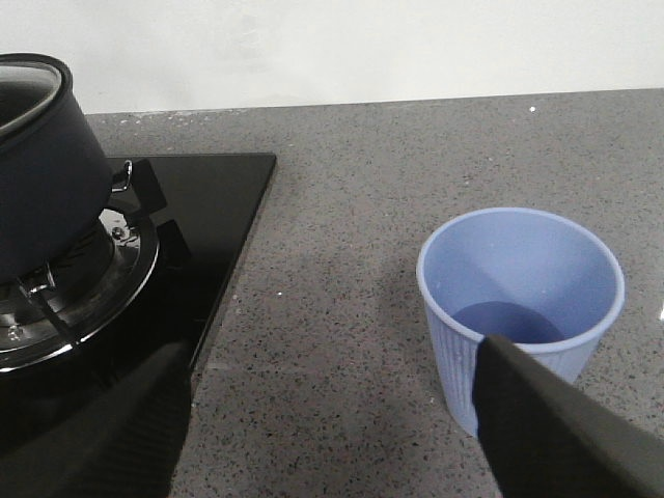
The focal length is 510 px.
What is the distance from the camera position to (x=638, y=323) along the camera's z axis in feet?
1.012

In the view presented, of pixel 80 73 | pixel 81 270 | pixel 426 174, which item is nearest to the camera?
pixel 81 270

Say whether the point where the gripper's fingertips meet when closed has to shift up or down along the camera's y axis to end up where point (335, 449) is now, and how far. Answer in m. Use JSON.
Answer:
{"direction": "down", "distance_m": 0.083}

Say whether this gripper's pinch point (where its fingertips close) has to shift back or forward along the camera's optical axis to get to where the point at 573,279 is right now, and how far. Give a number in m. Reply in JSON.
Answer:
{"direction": "forward", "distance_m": 0.119}

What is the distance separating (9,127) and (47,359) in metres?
0.151

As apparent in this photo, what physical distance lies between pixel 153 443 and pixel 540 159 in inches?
16.19

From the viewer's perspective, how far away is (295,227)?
1.350ft

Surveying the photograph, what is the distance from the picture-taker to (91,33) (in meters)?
0.531

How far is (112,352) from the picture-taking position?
33.6cm

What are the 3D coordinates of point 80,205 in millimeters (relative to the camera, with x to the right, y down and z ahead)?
(-162, -20, 324)

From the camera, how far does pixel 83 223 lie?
0.330 m

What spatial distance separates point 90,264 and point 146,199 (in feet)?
0.248

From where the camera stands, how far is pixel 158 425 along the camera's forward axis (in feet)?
0.308

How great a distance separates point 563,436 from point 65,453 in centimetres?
7.2

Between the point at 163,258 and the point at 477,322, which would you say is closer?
the point at 477,322

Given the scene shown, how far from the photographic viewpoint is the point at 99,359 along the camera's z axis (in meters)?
0.333

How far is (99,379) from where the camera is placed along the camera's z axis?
0.322 m

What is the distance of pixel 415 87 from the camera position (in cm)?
51.7

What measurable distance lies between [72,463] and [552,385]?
0.076 metres

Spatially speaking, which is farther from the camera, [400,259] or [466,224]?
[400,259]

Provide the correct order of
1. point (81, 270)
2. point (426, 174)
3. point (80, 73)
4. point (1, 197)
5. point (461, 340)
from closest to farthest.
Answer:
point (461, 340) < point (1, 197) < point (81, 270) < point (426, 174) < point (80, 73)

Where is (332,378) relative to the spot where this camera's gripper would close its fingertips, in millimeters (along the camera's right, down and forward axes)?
(-3, 53, 190)

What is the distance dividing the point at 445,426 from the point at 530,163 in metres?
0.248

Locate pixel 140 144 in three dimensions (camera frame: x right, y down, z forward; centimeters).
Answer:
(-20.4, -9.8, 53.3)

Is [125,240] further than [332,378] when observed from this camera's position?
Yes

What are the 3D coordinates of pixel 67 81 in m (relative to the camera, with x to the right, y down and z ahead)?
(-0.167, -0.098, 0.320)

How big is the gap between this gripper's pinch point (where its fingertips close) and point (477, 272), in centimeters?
17.4
